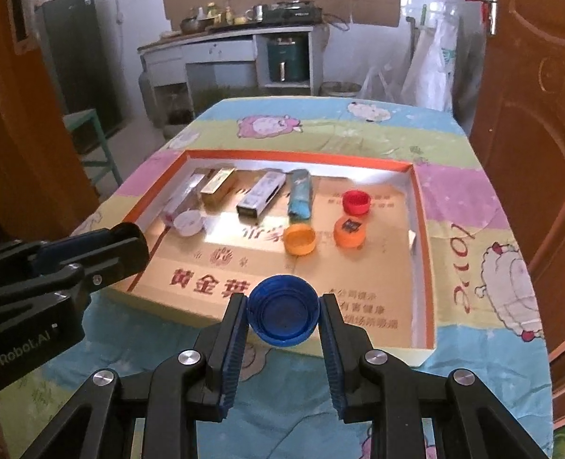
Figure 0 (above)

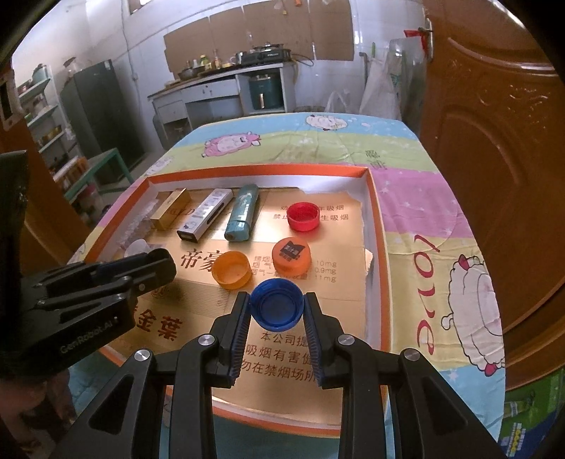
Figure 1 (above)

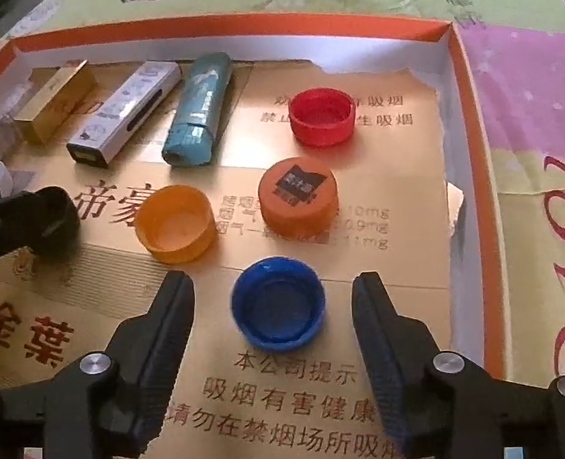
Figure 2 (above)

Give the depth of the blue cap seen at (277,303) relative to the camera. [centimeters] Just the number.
14.1

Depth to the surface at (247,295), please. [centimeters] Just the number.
14.0

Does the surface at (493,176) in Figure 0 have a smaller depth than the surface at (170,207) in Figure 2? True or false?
false

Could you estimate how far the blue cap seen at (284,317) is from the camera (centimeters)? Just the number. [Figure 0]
12.2

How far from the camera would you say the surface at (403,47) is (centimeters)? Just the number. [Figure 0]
156.2

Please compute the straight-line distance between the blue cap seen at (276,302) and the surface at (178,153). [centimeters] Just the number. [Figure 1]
41.3

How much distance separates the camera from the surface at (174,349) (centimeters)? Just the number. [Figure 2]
10.1

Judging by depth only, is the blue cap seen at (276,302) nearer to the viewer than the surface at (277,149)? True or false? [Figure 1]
true

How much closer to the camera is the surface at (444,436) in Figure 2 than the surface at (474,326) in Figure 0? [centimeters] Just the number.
12.9

